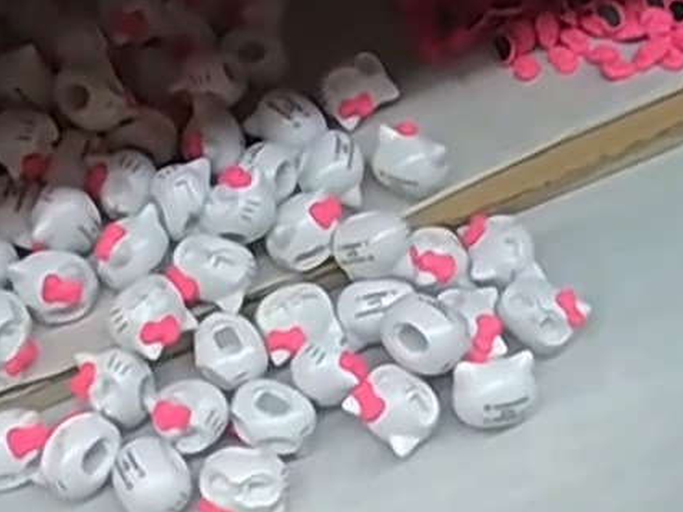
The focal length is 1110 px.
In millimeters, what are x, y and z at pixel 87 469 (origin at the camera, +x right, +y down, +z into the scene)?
(-74, 62, 322)

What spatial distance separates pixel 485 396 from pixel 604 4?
0.17 m

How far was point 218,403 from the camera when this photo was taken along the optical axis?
327 millimetres

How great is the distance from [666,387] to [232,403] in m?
0.14

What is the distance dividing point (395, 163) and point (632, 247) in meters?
0.09

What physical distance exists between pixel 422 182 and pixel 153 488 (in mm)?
130

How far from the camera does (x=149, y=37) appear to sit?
39.2cm

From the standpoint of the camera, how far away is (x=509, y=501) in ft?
1.08

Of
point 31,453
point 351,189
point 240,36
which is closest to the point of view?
point 31,453

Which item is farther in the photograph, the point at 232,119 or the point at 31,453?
the point at 232,119

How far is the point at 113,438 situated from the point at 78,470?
0.048 ft

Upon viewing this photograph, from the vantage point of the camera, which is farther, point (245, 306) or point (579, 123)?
point (579, 123)

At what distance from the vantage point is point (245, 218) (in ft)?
1.11

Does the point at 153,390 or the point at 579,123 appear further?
the point at 579,123

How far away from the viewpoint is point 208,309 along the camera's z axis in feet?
1.13

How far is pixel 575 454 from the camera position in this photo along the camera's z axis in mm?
337

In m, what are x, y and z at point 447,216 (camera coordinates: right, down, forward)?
(0.035, -0.013, 0.373)

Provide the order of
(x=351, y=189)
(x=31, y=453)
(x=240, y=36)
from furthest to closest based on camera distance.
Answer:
(x=240, y=36)
(x=351, y=189)
(x=31, y=453)

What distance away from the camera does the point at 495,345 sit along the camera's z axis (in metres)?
0.34

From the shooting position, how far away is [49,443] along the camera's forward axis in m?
0.32

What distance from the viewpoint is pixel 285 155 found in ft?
1.22

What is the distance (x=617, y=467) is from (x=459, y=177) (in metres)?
0.11

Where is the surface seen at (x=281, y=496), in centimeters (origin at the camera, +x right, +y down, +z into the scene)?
(-1.8, 7.1, 32.5)
